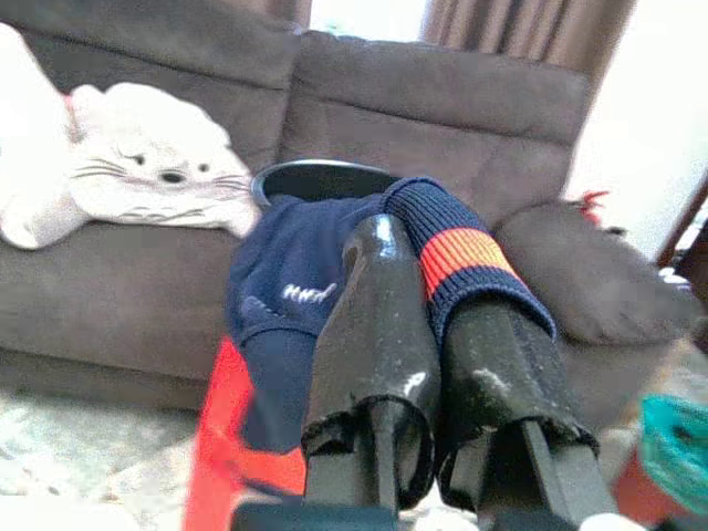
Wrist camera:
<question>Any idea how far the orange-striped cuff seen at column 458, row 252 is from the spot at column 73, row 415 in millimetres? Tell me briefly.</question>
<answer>approx 1227 mm</answer>
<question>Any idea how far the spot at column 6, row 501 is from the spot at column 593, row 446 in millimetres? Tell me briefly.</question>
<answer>approx 1129 mm</answer>
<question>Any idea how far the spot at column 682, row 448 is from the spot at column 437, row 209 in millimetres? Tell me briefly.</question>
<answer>approx 1307 mm</answer>
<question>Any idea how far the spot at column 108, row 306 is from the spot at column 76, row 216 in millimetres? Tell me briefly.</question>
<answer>approx 193 mm</answer>
